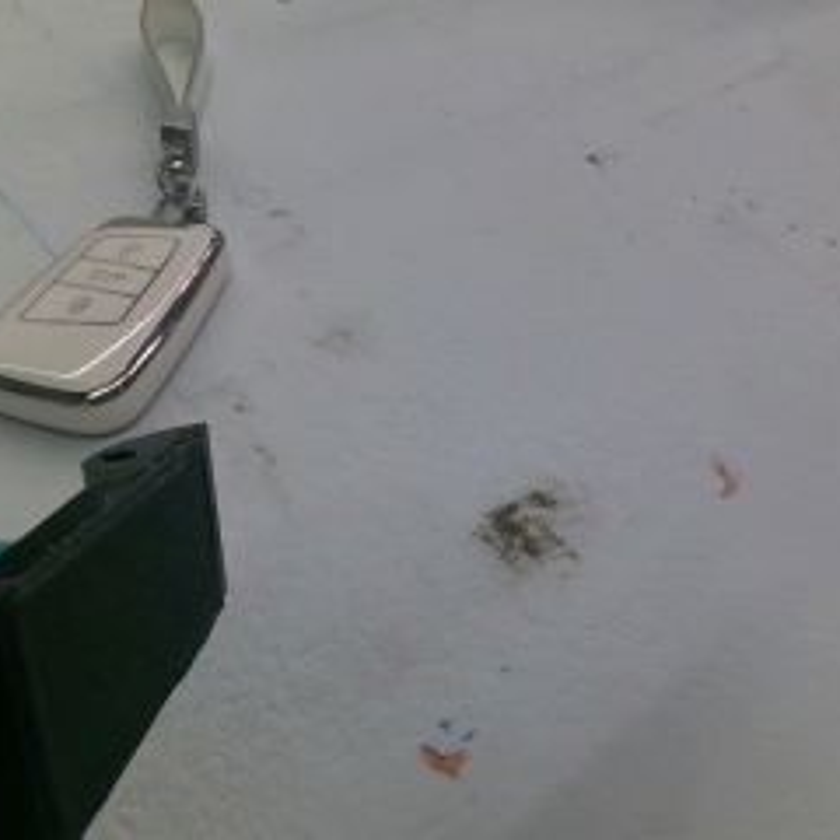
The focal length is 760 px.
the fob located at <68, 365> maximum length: 7 centimeters.
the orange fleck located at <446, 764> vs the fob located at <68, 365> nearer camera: The orange fleck.
